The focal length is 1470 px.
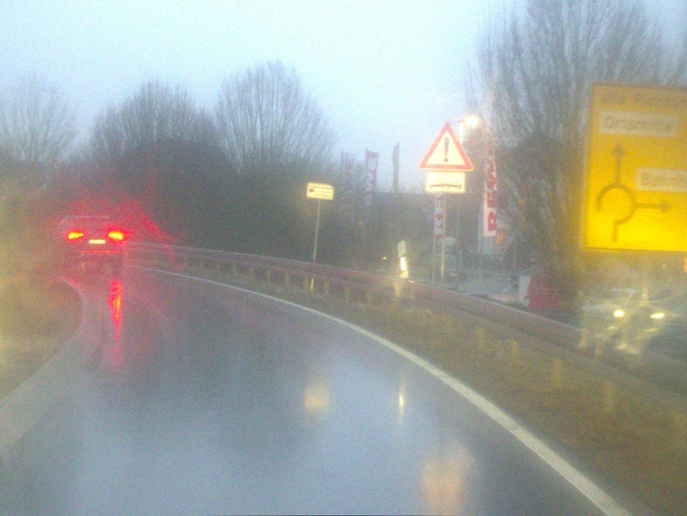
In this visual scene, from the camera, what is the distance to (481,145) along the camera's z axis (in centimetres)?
2219

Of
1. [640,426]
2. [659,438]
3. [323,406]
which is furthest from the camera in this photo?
[323,406]

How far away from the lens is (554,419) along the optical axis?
12324 millimetres

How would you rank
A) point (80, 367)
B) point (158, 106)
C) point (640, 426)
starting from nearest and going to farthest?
point (640, 426) < point (80, 367) < point (158, 106)

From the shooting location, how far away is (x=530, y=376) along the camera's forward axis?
1524cm

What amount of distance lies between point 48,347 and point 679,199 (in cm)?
703

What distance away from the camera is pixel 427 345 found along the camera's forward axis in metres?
19.2

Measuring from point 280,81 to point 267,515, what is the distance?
139ft

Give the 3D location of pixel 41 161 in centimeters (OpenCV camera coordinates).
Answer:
(-473, -150, 2304)

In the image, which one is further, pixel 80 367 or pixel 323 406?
pixel 323 406

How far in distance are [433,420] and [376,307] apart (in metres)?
2.01

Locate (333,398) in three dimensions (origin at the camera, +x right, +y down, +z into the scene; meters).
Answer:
(-0.22, 3.12, 32.99)

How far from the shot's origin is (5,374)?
13228 millimetres

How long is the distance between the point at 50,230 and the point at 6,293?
775cm

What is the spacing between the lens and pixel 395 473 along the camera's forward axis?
22.3 m

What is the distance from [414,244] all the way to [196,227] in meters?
39.9

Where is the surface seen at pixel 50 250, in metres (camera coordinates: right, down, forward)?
(-4.60, -0.13, 23.03)

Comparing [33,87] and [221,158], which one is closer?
[33,87]

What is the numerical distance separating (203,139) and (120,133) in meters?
10.6

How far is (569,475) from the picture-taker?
9418 millimetres

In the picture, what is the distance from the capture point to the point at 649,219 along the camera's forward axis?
15.1m

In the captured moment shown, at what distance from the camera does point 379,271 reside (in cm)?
2158

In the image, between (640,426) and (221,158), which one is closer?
(640,426)
